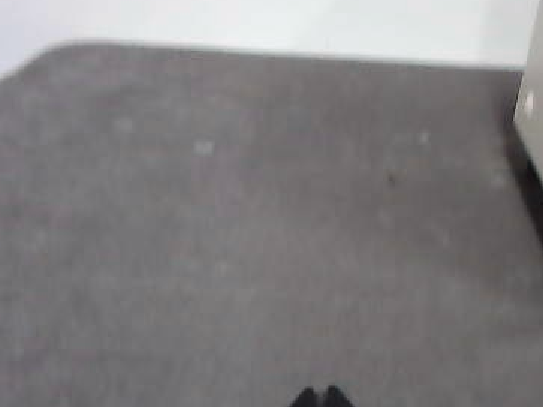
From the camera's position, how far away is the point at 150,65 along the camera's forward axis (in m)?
0.70

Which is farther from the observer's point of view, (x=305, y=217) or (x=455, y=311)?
(x=305, y=217)

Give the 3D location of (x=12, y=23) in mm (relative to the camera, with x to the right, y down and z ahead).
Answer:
(-270, -188, 753)

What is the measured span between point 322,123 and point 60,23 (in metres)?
0.34

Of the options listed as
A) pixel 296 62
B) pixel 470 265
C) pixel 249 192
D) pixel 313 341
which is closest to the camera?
pixel 313 341

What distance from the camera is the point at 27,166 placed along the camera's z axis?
496 mm

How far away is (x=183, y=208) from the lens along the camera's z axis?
447 mm

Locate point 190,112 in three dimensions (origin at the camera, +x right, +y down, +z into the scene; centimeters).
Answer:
(-6.8, -7.7, 59.0)

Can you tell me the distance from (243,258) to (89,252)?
0.09m

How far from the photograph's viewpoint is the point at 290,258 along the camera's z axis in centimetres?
39.6

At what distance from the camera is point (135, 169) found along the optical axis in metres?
0.49

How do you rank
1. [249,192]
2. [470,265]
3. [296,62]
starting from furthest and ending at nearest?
[296,62]
[249,192]
[470,265]

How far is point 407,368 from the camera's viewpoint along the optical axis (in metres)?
0.32

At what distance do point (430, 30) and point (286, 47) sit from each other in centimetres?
15.1

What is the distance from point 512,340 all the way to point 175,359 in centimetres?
16.7

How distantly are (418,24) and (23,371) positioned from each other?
53.9cm

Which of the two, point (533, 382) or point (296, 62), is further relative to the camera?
point (296, 62)

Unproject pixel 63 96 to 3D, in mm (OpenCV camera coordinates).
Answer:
(-180, -93, 617)

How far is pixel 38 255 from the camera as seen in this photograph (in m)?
0.40

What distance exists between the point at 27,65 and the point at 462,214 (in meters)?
0.46

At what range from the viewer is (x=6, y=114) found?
1.891ft

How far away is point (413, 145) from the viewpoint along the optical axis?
53.8 centimetres
